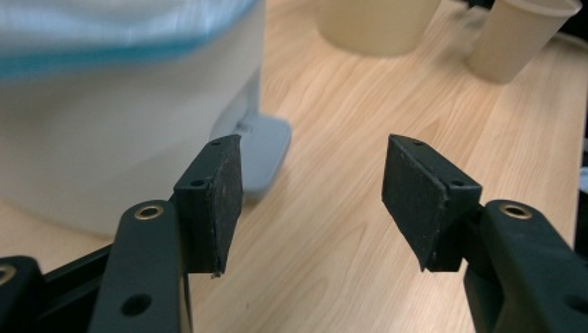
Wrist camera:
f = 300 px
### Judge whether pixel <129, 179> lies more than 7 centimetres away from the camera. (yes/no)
yes

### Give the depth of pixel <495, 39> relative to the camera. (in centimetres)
I'd estimate 31.2 centimetres.

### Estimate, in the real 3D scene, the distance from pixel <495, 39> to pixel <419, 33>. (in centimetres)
Roughly 7.9 centimetres.

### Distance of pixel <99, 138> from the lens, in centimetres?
Roughly 12.0 centimetres from the viewpoint.

